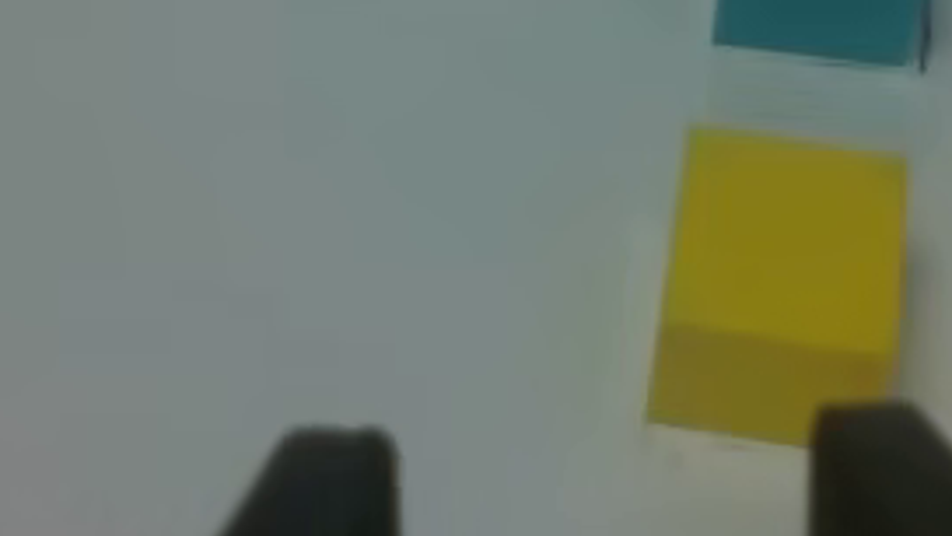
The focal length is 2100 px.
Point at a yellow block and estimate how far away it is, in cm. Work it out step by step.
Position in the image: (782, 299)
Edge pixels: (763, 436), (807, 145)
Apparent span = √((807 − 763)² + (436 − 145)²) = 294 px
Real span ≈ 5.2 cm
Distance from the camera = focal length × real span / apparent span = 2100 × 5.2 / 294 = 37.1 cm
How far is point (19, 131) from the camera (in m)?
0.430
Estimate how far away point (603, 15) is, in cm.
44.7
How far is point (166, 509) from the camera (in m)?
0.377
